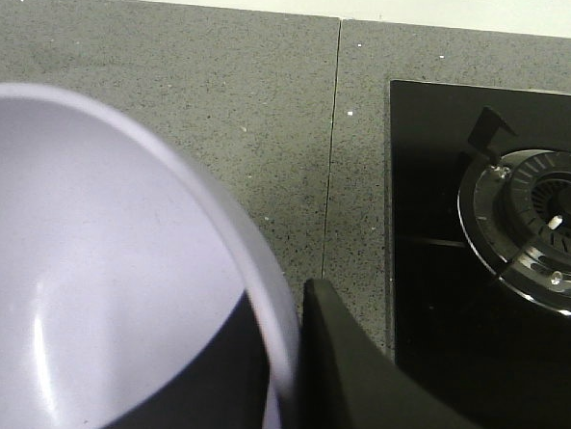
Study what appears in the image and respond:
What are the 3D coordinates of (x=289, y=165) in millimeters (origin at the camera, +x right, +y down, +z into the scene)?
(4, -49, 473)

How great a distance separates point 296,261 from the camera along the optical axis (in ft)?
1.366

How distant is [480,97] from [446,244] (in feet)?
0.647

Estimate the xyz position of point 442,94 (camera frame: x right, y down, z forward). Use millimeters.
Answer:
(175, -133, 525)

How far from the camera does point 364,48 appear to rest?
568mm

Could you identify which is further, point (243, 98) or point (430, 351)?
point (243, 98)

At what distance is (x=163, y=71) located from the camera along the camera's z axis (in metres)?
0.542

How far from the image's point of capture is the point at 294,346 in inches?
3.62

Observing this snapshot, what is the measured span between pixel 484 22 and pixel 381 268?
1.252 ft

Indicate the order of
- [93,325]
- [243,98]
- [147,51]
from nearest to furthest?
1. [93,325]
2. [243,98]
3. [147,51]

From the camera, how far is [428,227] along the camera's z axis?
0.433m

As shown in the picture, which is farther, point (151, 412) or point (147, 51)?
point (147, 51)

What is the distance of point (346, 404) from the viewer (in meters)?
0.068

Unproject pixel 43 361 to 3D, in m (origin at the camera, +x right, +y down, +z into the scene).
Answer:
(-0.080, 0.048, 0.162)

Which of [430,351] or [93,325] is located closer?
[93,325]

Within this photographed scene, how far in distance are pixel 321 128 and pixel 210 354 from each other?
1.426ft

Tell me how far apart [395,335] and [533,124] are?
282mm

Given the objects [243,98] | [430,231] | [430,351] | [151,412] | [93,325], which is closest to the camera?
[151,412]

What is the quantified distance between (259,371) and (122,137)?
3.22 inches

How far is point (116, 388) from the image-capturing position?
0.517ft

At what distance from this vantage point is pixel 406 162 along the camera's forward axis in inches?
18.68

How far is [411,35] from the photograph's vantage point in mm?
582

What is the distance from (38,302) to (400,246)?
12.56 inches
